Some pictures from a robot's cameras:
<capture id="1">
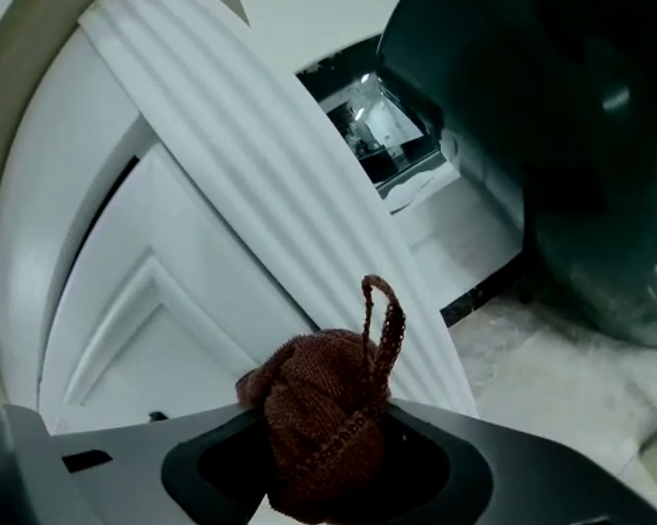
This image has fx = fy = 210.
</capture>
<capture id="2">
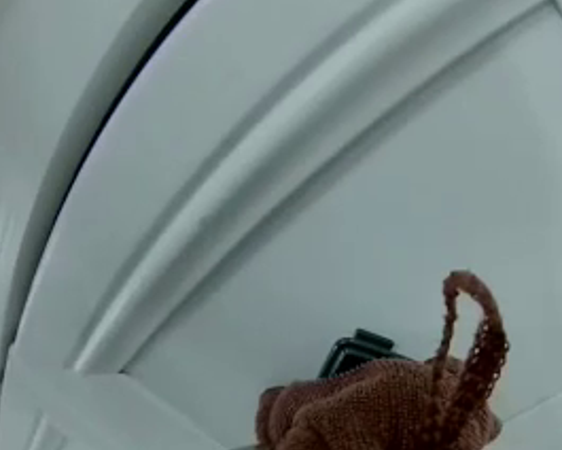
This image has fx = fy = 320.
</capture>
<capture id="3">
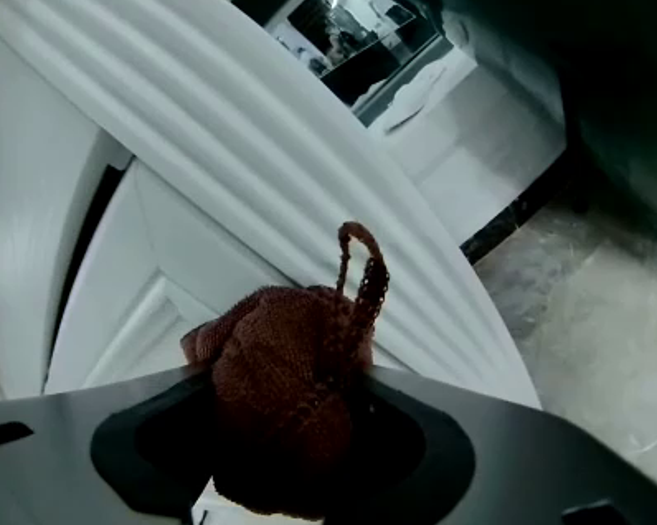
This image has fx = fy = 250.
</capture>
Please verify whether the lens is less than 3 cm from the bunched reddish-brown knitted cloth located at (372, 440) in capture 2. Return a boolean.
false
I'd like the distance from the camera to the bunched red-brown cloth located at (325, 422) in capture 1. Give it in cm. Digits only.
7.0
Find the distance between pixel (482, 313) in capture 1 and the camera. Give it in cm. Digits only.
60.3
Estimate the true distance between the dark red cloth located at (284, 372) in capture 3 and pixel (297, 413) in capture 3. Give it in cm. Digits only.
1.5
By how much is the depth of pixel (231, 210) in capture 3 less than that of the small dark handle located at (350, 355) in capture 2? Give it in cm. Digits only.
2.4
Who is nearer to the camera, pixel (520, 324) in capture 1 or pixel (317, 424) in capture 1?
pixel (317, 424) in capture 1
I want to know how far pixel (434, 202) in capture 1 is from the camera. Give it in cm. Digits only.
53.9
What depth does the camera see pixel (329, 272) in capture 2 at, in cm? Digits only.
9.1
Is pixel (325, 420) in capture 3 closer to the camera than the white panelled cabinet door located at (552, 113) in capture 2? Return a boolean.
false
